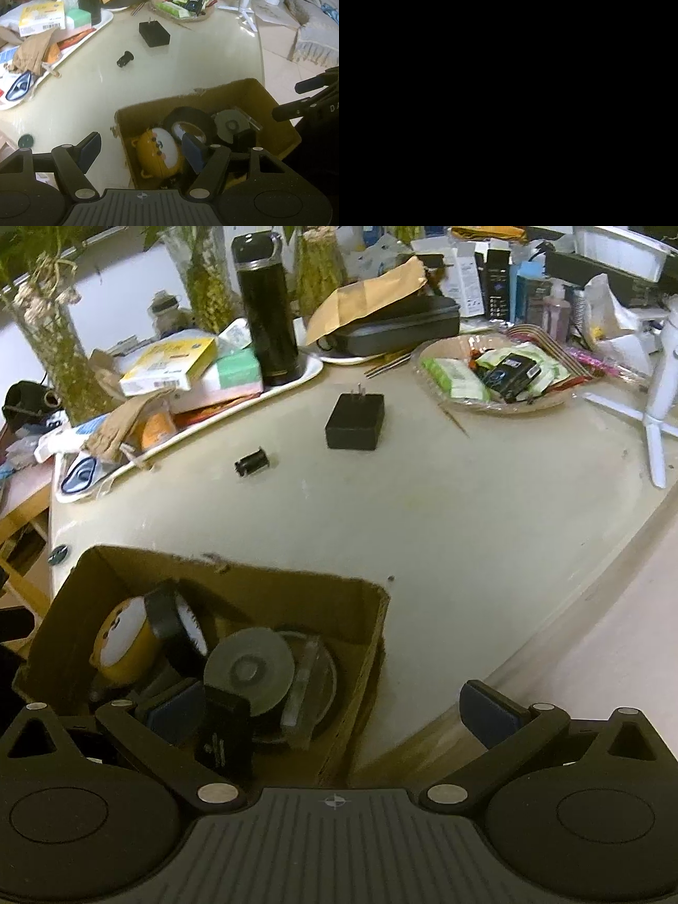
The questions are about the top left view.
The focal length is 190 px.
Out of the yellow toy near (159,152) and the small black cylinder near (124,59), which is closer in?
=> The yellow toy.
Checking: how far is the black charger near (154,33) from my camera right now?
=> About 0.459 m.
Determine the distance from the yellow toy near (159,152) to the small black cylinder near (124,59).
=> About 0.234 m.
Where along the depth axis is the grey disc near (231,126), counting from the camera?
=> About 0.257 m.
whats closer to the camera the table near (196,59) or the cardboard box near (209,100)
=> The cardboard box.
Test: the black charger near (154,33) width greater than 0.03 m?
=> Yes.
